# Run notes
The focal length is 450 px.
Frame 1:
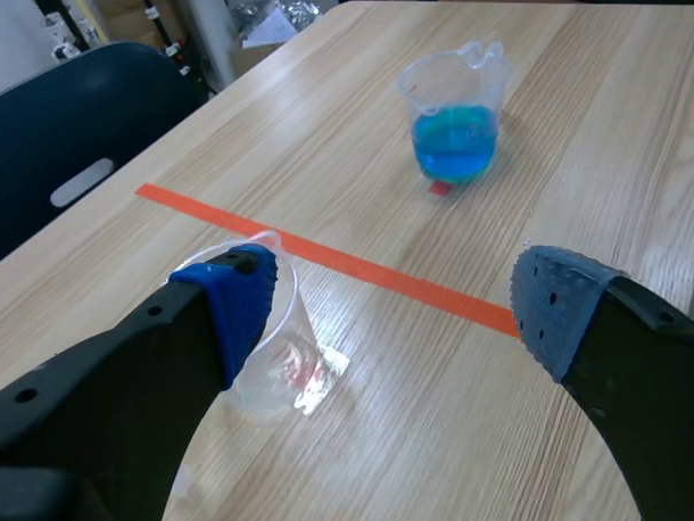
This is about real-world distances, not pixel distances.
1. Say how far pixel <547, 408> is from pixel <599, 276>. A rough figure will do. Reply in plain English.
The distance of pixel <547, 408> from pixel <599, 276> is about 20 cm.
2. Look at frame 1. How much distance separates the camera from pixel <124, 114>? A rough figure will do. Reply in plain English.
Relative to the camera, pixel <124, 114> sits at a depth of 72 cm.
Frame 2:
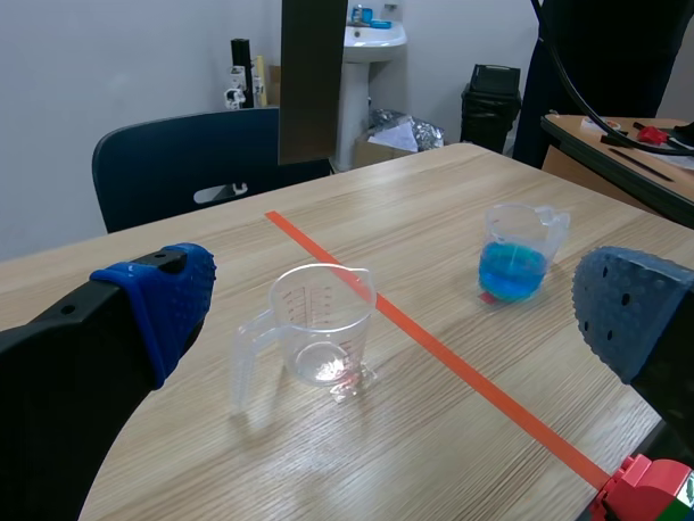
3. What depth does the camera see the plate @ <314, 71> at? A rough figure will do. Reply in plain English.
The estimated depth of the plate @ <314, 71> from the camera is 29 cm.
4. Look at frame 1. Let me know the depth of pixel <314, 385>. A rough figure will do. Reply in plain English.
The camera is separated from pixel <314, 385> by 31 cm.
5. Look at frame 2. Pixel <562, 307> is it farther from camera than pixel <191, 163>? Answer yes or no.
No.
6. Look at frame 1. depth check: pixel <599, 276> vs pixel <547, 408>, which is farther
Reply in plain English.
Of the pair pixel <599, 276> and pixel <547, 408>, the one farther out is pixel <547, 408>.
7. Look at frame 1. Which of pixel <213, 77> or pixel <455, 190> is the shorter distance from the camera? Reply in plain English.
In the comparison between pixel <213, 77> and pixel <455, 190>, the closer to the camera is pixel <455, 190>.
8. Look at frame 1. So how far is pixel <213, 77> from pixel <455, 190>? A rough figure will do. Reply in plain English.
Taking depth into account, pixel <213, 77> and pixel <455, 190> are 241 cm apart.
